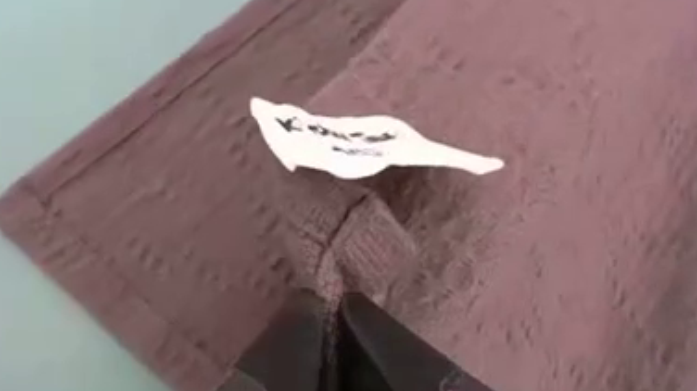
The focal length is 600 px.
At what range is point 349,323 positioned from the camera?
92mm

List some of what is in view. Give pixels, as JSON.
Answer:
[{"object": "small white tag", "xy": [371, 143]}]

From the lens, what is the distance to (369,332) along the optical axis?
0.088 m

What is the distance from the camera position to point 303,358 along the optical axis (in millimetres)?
77

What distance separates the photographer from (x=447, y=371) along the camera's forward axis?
0.075 metres
